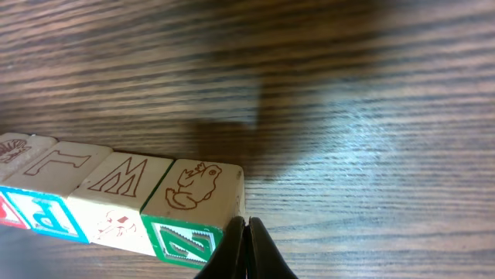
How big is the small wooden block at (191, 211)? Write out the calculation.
Actual size: about 4.5 cm
Endpoints: (158, 257), (226, 164)
Size in pixels = sqrt((226 - 158)^2 + (257 - 164)^2) = 115 px
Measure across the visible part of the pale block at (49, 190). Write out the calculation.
Actual size: about 4.1 cm
Endpoints: (38, 233), (62, 142)
Size in pixels = sqrt((62 - 38)^2 + (233 - 142)^2) = 94 px
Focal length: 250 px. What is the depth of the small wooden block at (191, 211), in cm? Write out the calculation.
Distance from the camera = focal length * actual size / size in pixels = 250 * 4.5 / 115 = 9.8 cm
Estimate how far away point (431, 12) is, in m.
0.062
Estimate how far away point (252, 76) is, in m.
0.081
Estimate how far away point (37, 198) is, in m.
0.096
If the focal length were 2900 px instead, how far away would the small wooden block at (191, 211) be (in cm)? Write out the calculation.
Distance from the camera = focal length * actual size / size in pixels = 2900 * 4.5 / 115 = 113.5 cm
